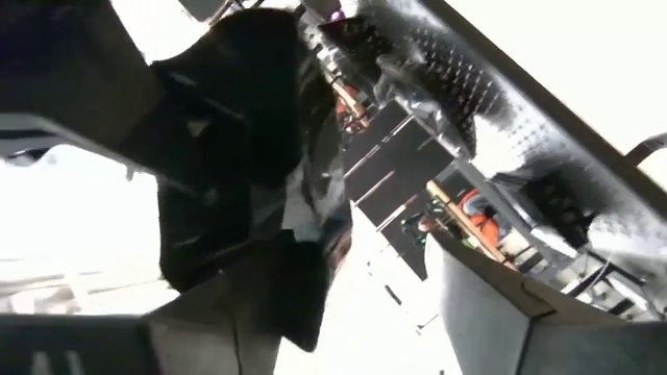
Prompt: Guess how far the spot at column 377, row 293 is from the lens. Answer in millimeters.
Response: 3702 mm.

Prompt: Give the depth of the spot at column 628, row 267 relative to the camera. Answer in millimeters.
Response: 2872 mm.

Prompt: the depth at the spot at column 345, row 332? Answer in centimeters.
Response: 350.3 cm.

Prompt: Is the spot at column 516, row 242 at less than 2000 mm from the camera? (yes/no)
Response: No.

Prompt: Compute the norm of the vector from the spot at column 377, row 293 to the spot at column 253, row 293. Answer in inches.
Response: 150.7 in.

